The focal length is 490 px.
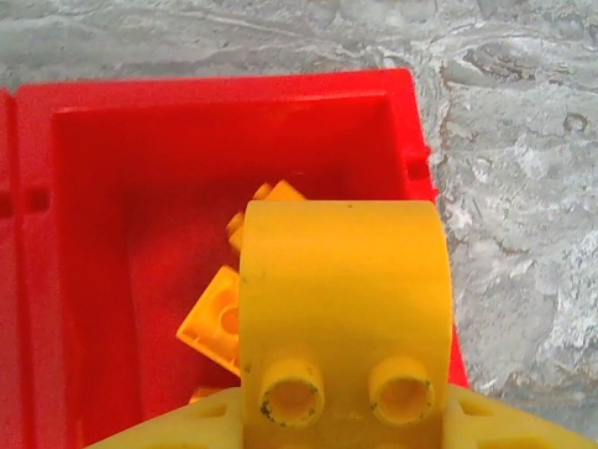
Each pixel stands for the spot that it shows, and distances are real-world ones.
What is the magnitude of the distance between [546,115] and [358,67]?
10.3 centimetres

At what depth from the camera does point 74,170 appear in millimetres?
152

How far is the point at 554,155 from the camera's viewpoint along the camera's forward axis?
0.803 ft

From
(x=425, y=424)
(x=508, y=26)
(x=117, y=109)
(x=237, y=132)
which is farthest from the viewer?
(x=508, y=26)

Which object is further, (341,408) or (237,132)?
(237,132)

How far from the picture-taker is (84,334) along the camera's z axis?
0.14 meters

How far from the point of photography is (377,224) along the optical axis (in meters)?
0.08

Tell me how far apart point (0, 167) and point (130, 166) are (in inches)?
1.90

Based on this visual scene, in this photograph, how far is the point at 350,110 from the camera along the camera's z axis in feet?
0.52

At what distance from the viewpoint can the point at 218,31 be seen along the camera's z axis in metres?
0.24

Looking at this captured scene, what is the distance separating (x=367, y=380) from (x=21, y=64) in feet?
0.74

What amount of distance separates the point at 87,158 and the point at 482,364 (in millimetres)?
187

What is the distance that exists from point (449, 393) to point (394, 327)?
20 millimetres

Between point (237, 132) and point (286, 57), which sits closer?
point (237, 132)

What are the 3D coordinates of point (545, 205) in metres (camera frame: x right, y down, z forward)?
(0.126, -0.010, 0.239)

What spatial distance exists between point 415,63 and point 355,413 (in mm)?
213

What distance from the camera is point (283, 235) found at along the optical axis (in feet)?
0.25

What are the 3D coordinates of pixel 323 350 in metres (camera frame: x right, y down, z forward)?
(0.004, 0.018, 0.071)

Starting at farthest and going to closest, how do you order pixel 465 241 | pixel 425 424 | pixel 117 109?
pixel 465 241 > pixel 117 109 > pixel 425 424

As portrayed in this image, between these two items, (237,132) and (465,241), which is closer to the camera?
(237,132)

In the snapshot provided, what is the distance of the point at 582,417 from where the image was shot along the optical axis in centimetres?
22.0

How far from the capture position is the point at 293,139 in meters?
0.18

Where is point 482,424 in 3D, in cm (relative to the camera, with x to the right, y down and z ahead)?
(2.8, 3.1, 7.1)
